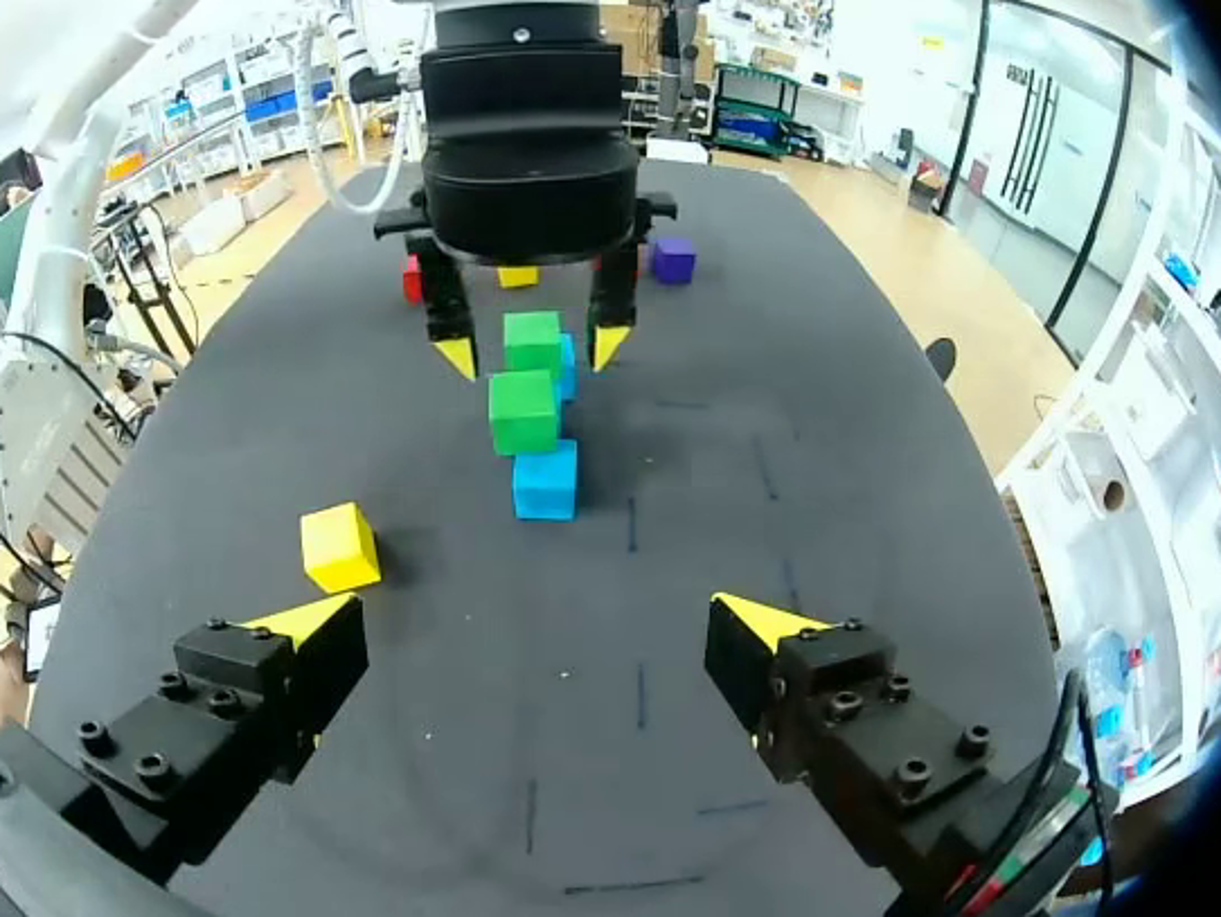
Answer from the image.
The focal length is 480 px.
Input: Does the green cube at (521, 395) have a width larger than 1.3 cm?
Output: yes
